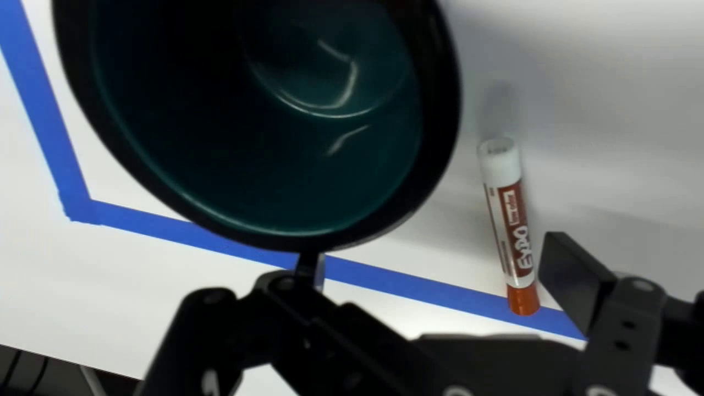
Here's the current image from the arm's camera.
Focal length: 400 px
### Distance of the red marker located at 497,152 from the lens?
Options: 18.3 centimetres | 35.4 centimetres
18.3 centimetres

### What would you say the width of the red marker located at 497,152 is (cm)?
1.6 centimetres.

